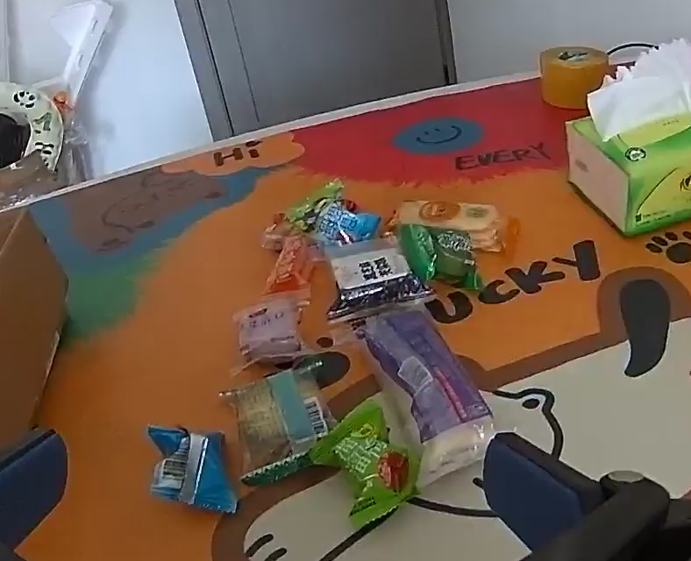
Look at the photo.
1. I'd like to know which is nearer the camera: the point at (309,508) or the point at (409,21).
point at (309,508)
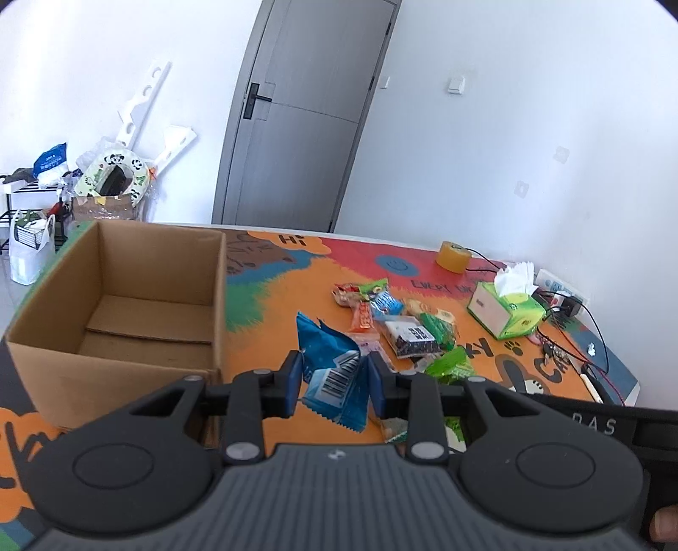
2. I'd like to know which is nearer the camera: the point at (475,266) or the point at (330,301).
point at (330,301)
